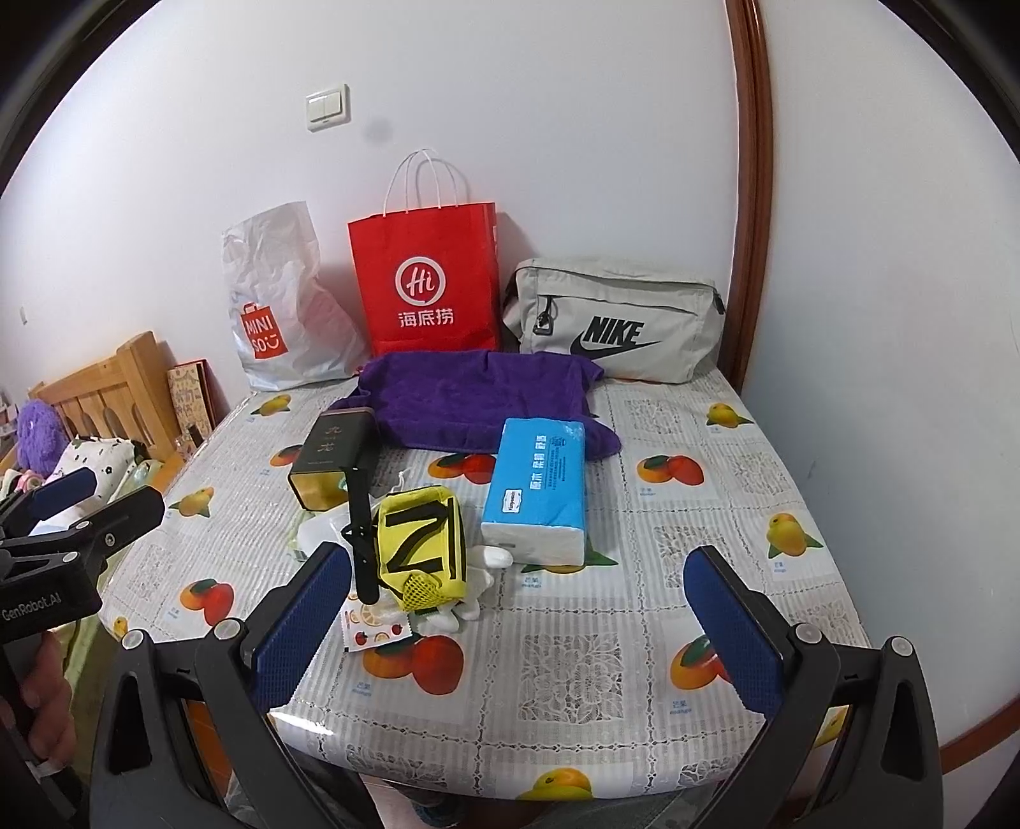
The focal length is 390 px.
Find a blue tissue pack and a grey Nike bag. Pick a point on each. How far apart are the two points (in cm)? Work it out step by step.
Blue tissue pack: at (539, 479), depth ≈ 35.6 cm
Grey Nike bag: at (612, 326), depth ≈ 58.5 cm
Offset across the image ≈ 24.5 cm
Depth offset = 58.5 - 35.6 = 22.9 cm
Distance = √(offset across the image² + depth offset²) = √(24.5² + 22.9²) = 33.5 cm
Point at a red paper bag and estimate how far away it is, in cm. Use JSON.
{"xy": [426, 281], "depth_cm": 59.4}
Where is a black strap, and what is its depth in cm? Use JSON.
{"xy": [359, 542], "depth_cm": 30.1}
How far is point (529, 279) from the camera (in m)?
0.607
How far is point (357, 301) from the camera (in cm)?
71.4
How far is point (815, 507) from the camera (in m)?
0.513
